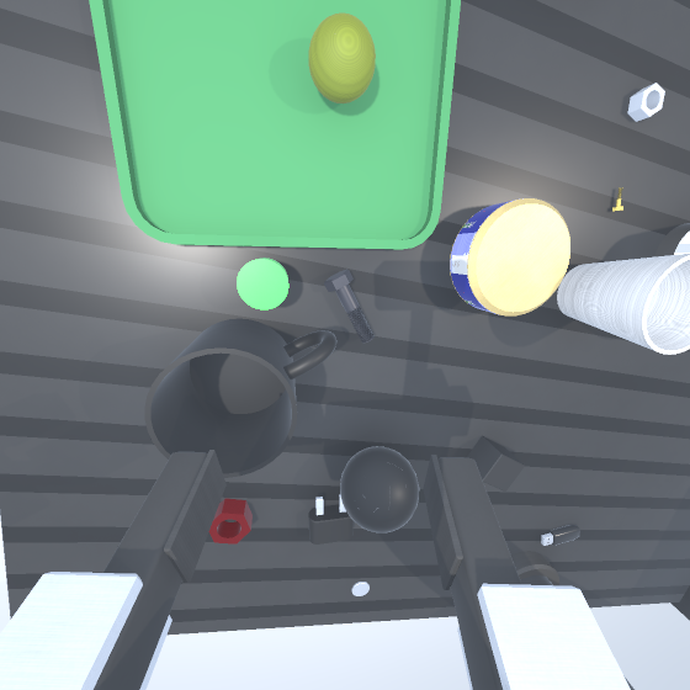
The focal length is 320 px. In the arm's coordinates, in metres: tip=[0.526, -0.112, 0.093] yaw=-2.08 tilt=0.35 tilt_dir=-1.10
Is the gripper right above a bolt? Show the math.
Bolt: at (350, 303)
Where the gripper would land: (303, 354)
Offset right in the picture ≈ 0.036 m
Offset up in the picture ≈ 0.044 m
Picture right, in the arm's axes = (cos(yaw), sin(yaw)) = (cos(-2.08), sin(-2.08)) = (-0.487, -0.873)
Picture up, in the arm's axes = (-sin(yaw), cos(yaw)) = (0.873, -0.487)
Move = offset right · picture right + offset up · picture up = 0.036 · (-0.487, -0.873) + 0.044 · (0.873, -0.487) = (0.021, -0.053) m
Goal = tip + move = (0.526, -0.112) + (0.021, -0.053) = (0.547, -0.165) m
Distance to move = √(0.021² + (-0.053)²) = 0.057 m
Lined up (within 0.02 m)? 0.057 ≥ 0.02, so no
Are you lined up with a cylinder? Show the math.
Cylinder: at (263, 284)
Where the gripper would land: (303, 354)
Offset right in the picture ≈ -0.026 m
Offset up in the picture ≈ 0.061 m
Picture right, in the arm's axes = (cos(yaw), sin(yaw)) = (cos(-2.08), sin(-2.08)) = (-0.487, -0.873)
Picture up, in the arm's axes = (-sin(yaw), cos(yaw)) = (0.873, -0.487)
Move = offset right · picture right + offset up · picture up = -0.026 · (-0.487, -0.873) + 0.061 · (0.873, -0.487) = (0.066, -0.007) m
Goal = tip + move = (0.526, -0.112) + (0.066, -0.007) = (0.592, -0.119) m
Distance to move = √(0.066² + (-0.007)²) = 0.066 m
Lined up (within 0.02 m)? 0.066 ≥ 0.02, so no
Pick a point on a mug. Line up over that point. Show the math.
Mug: at (233, 394)
Where the gripper would land: (303, 354)
Offset right in the picture ≈ -0.057 m
Offset up in the picture ≈ -0.029 m
Picture right, in the arm's axes = (cos(yaw), sin(yaw)) = (cos(-2.08), sin(-2.08)) = (-0.487, -0.873)
Picture up, in the arm's axes = (-sin(yaw), cos(yaw)) = (0.873, -0.487)
Move = offset right · picture right + offset up · picture up = -0.057 · (-0.487, -0.873) + (-0.029) · (0.873, -0.487) = (0.002, 0.064) m
Goal = tip + move = (0.526, -0.112) + (0.002, 0.064) = (0.528, -0.048) m
Distance to move = √(0.002² + 0.064²) = 0.064 m
Lined up already (within 0.02 m)? 0.064 ≥ 0.02, so no
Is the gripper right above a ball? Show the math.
Ball: at (380, 489)
Where the gripper would land: (303, 354)
Offset right in the picture ≈ 0.052 m
Offset up in the picture ≈ -0.090 m
Picture right, in the arm's axes = (cos(yaw), sin(yaw)) = (cos(-2.08), sin(-2.08)) = (-0.487, -0.873)
Picture up, in the arm's axes = (-sin(yaw), cos(yaw)) = (0.873, -0.487)
Move = offset right · picture right + offset up · picture up = 0.052 · (-0.487, -0.873) + (-0.090) · (0.873, -0.487) = (-0.104, -0.002) m
Goal = tip + move = (0.526, -0.112) + (-0.104, -0.002) = (0.422, -0.114) m
Distance to move = √((-0.104)² + (-0.002)²) = 0.104 m
Lined up (within 0.02 m)? 0.104 ≥ 0.02, so no
